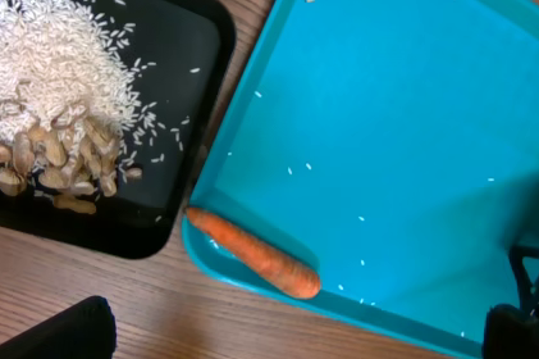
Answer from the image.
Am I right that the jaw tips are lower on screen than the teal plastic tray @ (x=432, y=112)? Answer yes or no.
Yes.
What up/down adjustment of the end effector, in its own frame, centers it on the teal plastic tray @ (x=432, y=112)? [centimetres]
The up/down move of the end effector in its own frame that lines it up with the teal plastic tray @ (x=432, y=112) is 3.3 cm down.
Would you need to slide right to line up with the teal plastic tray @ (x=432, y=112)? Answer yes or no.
Yes.
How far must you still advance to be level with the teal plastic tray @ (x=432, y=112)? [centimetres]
The axial distance from the jaws to the teal plastic tray @ (x=432, y=112) is 25.9 cm.
